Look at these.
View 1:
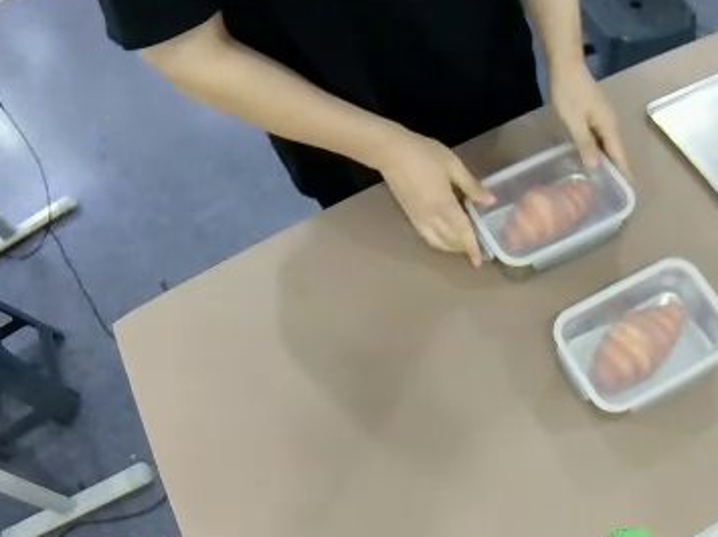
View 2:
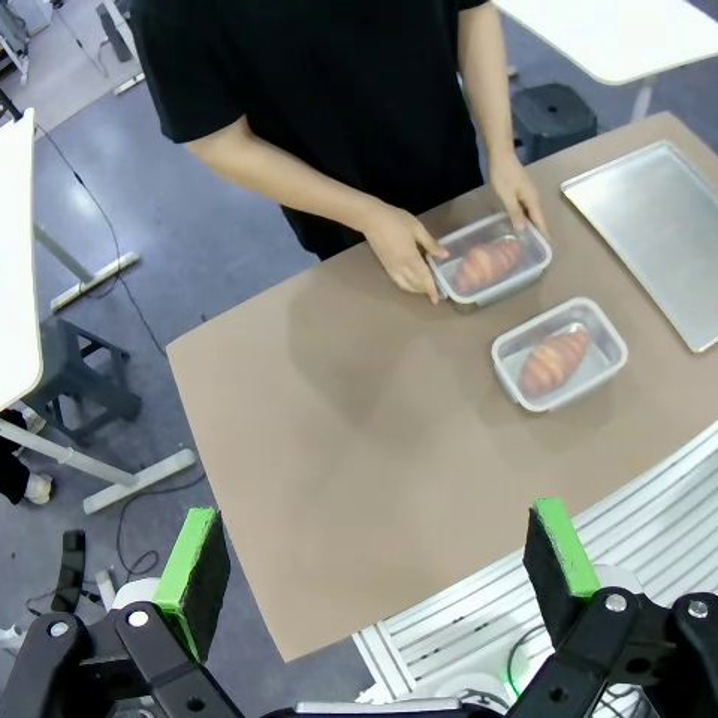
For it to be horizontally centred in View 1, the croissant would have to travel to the left.
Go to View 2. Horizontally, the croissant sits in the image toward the right.
